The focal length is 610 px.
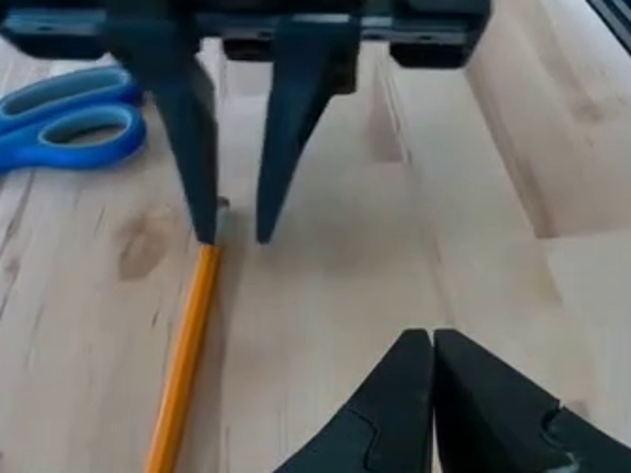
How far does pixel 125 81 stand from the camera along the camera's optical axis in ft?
1.038

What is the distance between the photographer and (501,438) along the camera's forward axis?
0.212 ft

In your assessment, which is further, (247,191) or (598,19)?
(598,19)

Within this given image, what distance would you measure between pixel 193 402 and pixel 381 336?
6.6 cm

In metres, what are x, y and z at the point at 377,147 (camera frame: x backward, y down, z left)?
(-0.282, -0.041, -0.029)

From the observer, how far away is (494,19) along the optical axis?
1.171 feet

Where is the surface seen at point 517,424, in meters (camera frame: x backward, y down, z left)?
(-0.067, 0.021, -0.023)

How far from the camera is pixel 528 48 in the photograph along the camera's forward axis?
332mm

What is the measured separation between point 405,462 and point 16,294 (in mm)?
217

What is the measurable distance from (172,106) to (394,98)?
0.414ft

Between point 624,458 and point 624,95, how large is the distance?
283mm

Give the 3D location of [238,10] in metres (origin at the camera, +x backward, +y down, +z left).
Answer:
(-0.222, -0.080, 0.026)

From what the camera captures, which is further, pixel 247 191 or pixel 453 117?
pixel 453 117

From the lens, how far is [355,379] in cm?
20.0

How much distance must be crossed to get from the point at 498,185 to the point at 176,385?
0.500 ft

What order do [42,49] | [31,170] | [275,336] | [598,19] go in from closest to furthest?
[275,336] < [42,49] < [31,170] < [598,19]

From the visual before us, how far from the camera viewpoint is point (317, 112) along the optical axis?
222 mm

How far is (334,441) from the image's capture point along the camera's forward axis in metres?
0.065

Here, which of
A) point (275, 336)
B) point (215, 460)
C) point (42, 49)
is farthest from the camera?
point (42, 49)

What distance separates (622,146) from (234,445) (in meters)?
0.212

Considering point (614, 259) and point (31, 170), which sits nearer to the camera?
point (614, 259)

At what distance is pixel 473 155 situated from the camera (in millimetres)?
272

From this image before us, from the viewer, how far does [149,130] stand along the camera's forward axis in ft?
1.004
